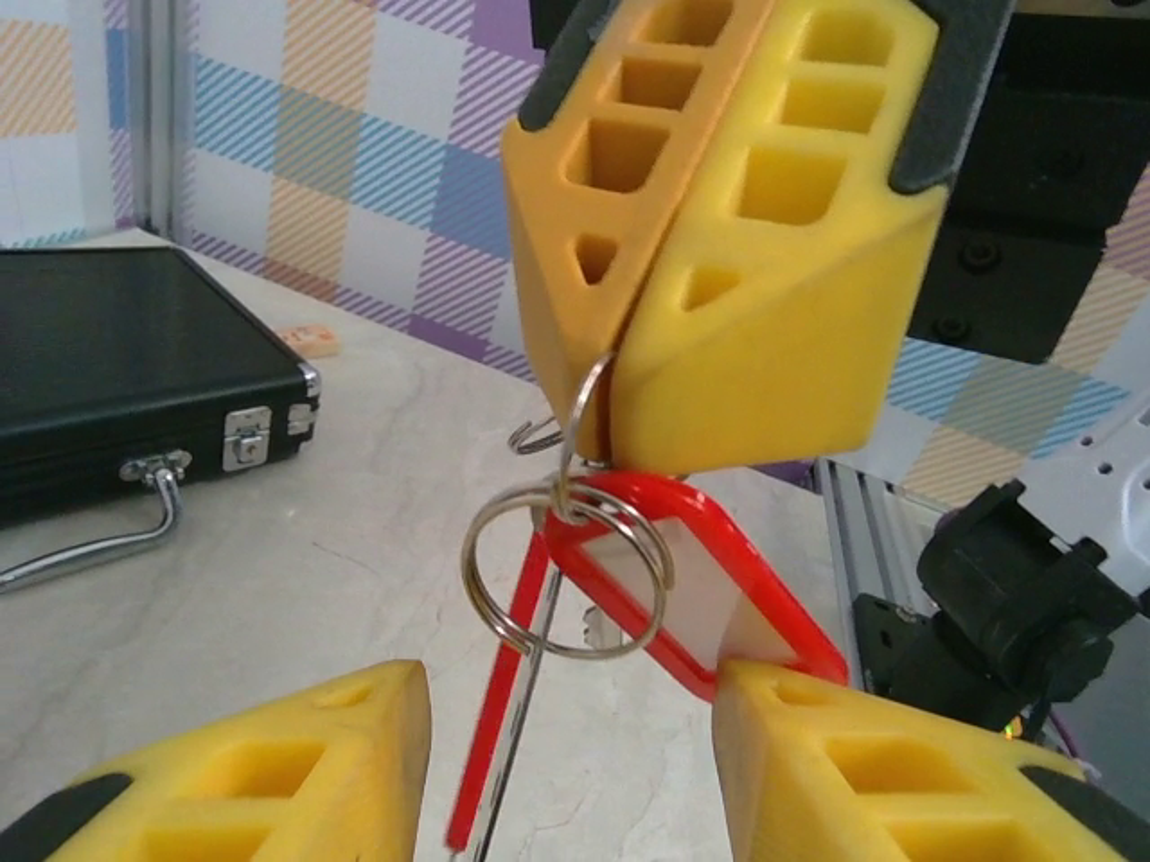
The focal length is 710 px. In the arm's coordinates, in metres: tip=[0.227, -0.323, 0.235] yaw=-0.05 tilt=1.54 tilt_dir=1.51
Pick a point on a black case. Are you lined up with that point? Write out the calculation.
Black case: pixel (133, 360)
Going straight down, the gripper lands at: (570, 700)
Gap right in the image ≈ -0.213 m
Gap up in the image ≈ 0.301 m
Image right, in the arm's axes = (cos(yaw), sin(yaw)) = (cos(-0.05), sin(-0.05)) = (0.999, -0.050)
Image up, in the arm's axes = (-sin(yaw), cos(yaw)) = (0.050, 0.999)
Move = gap right · image right + gap up · image up = -0.213 · (0.999, -0.050) + 0.301 · (0.050, 0.999) = (-0.198, 0.311) m
Goal = tip + move = (0.227, -0.323) + (-0.198, 0.311) = (0.029, -0.012) m
Length of the move = √((-0.198)² + 0.311²) = 0.369 m
Lined up (within 0.02 m)? 0.369 ≥ 0.02, so no
